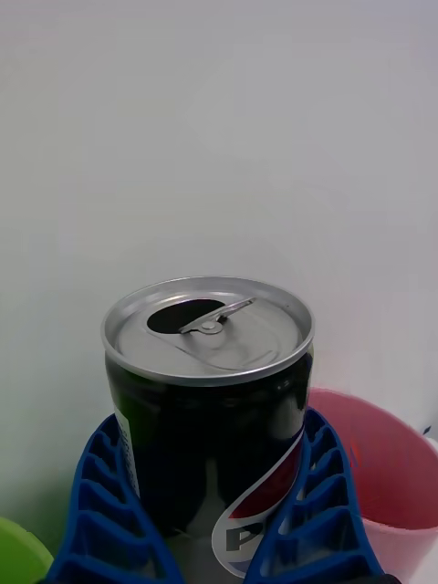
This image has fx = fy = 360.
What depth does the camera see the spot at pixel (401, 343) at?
48.9cm.
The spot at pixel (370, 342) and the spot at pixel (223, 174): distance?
30.5cm.
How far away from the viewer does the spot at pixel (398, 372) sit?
52.0cm.
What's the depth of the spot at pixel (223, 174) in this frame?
23.5cm.
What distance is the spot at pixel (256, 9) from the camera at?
20.6cm.
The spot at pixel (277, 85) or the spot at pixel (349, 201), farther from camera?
The spot at pixel (349, 201).
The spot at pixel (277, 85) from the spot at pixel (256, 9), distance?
4.2cm.
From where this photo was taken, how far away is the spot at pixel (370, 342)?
43.7cm.
